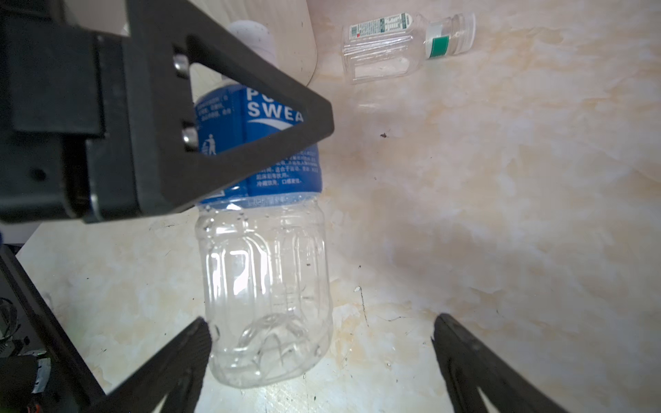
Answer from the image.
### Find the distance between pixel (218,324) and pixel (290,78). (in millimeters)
My estimate is 104 mm.

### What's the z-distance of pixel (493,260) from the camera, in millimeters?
Pixel (493,260) sits about 217 mm away.

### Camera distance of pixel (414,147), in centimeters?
It's 28.3 cm away.

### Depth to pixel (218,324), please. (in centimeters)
Somewhere near 9.9 cm.

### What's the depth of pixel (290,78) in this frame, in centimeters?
Pixel (290,78) sits about 10.0 cm away.

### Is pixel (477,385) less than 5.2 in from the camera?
Yes

